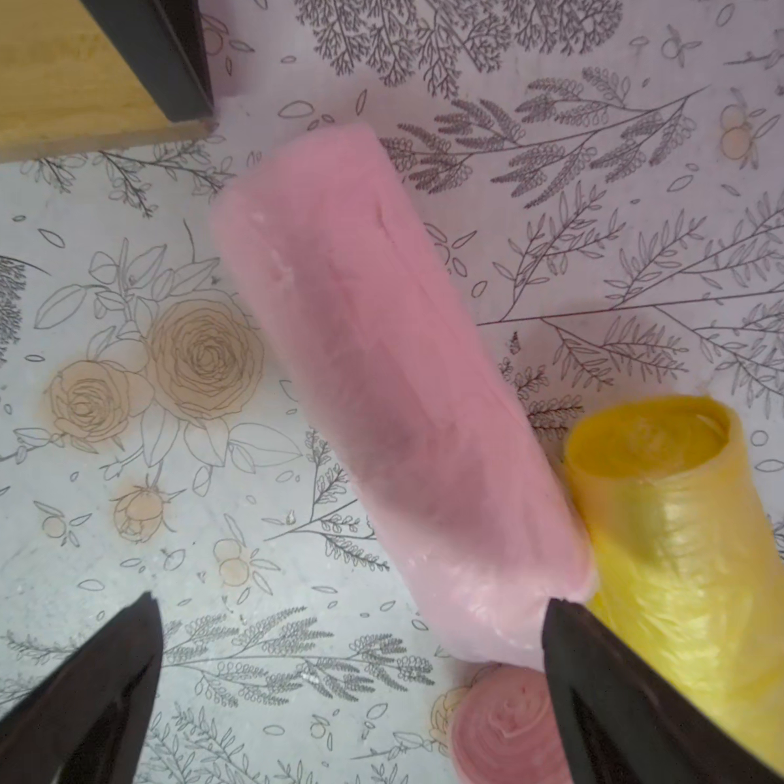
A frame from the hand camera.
Prompt: Seen from the wrist camera, should the robot steer its gripper right or left to approach the yellow roll at pixel (698, 600)?
Response: Right

Prompt: For a loop over y counting up from 0 in top-left-origin pixel coordinates, which is reached first, the pale pink roll at pixel (502, 730) or the pink trash-bag roll at pixel (327, 249)?
Response: The pink trash-bag roll

Prompt: Which is nearer to bumping into the bottom border of the picture: the pink trash-bag roll at pixel (327, 249) or the yellow roll at pixel (698, 600)?
Response: The yellow roll

Prompt: A robot computes the horizontal offset from the yellow roll at pixel (698, 600) to the pink trash-bag roll at pixel (327, 249) in image pixels, with x increasing rightward. Is that offset negative or positive?
Response: Negative

Prompt: From the camera's view, which side of the pale pink roll at pixel (502, 730), left or right, is nearer to the gripper?
Response: Left

Prompt: Which side of the frame, right or left, would you cut away to lose the pink trash-bag roll at pixel (327, 249) while keeping the pale pink roll at pixel (502, 730)?
Response: Left

